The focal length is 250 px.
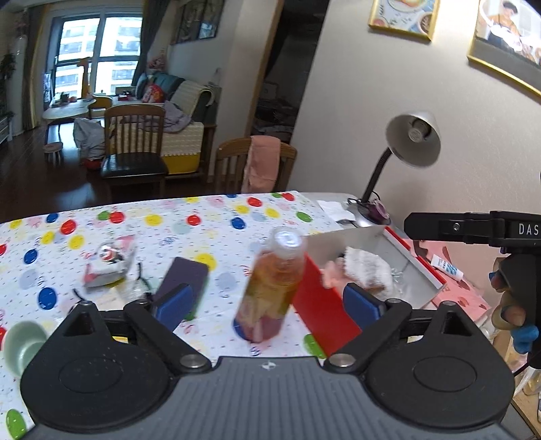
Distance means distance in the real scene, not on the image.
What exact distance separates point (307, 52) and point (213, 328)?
3.517 meters

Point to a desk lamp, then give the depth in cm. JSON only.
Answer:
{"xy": [406, 149], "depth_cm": 51.5}

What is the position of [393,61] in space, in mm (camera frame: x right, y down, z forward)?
(457, -596, 698)

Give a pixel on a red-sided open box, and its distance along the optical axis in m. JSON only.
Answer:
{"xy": [325, 315], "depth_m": 0.353}

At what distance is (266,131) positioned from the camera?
10.385ft

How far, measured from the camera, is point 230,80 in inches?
69.97

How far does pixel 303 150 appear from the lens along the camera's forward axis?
3.906ft

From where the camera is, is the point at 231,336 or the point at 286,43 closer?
the point at 231,336

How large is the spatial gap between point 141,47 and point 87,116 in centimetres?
191.5

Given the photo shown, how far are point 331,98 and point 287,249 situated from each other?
0.952m

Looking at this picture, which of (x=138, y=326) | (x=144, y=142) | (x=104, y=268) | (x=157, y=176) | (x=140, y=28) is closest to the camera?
(x=138, y=326)

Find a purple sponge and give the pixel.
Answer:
(184,281)

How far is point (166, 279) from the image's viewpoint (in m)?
0.376

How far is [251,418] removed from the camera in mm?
40

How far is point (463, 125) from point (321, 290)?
2.269 feet

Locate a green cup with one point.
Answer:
(20, 345)

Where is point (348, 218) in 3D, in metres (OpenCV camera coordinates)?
(0.237, -0.019, 0.721)

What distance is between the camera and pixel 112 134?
1.424 meters

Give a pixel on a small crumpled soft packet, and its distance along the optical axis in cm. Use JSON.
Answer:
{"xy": [108, 264], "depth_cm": 36.0}

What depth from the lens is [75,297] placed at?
1.032ft

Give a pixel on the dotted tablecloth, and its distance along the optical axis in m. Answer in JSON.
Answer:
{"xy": [203, 223], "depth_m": 0.561}

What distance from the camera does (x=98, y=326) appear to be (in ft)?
0.210

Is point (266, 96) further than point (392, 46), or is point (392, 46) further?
point (266, 96)
